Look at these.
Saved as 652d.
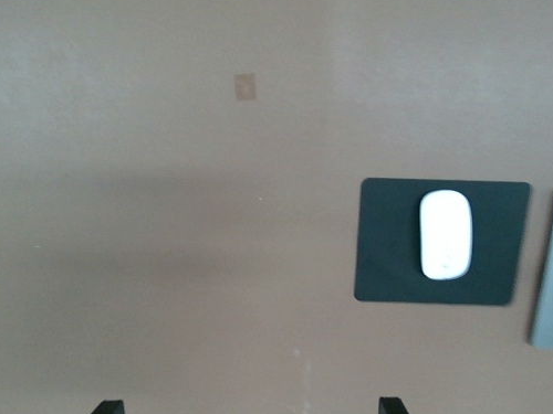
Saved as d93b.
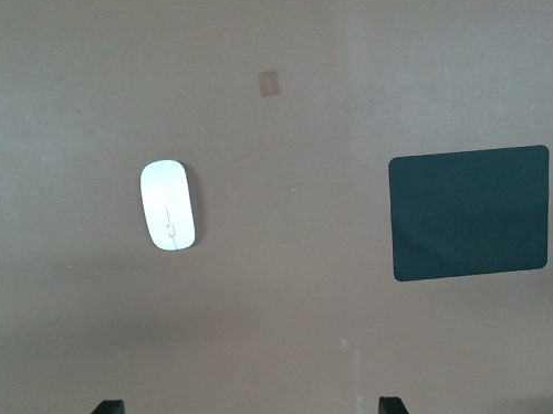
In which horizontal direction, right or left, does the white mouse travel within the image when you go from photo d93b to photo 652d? right
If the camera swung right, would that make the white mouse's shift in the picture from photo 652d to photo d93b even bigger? yes
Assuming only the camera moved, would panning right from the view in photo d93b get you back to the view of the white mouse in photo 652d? no
